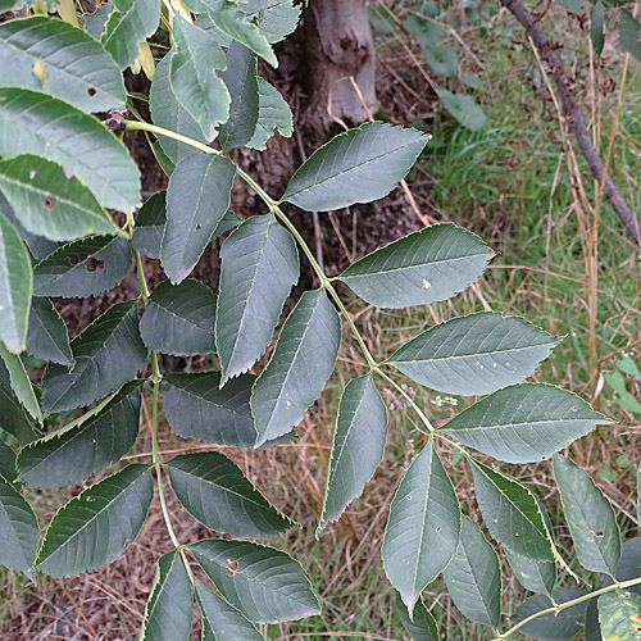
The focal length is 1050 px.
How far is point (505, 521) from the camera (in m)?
0.451
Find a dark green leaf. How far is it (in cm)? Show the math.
Location: (421, 527)
Endpoints: (408, 610), (431, 440)
Apparent span = √((431 - 408)² + (610 - 440)²) = 172 px
True span ≈ 7.2 cm
Distance from the camera = focal length × true span / apparent span = 1050 × 7.2 / 172 = 44.0 cm
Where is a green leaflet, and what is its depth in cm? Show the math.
Location: (474, 354)
Endpoints: (390, 364), (557, 342)
Apparent span = √((557 - 390)² + (364 - 342)²) = 168 px
True span ≈ 7.3 cm
Distance from the camera = focal length × true span / apparent span = 1050 × 7.3 / 168 = 45.6 cm
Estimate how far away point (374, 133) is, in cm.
47.5
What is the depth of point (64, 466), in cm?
47.2
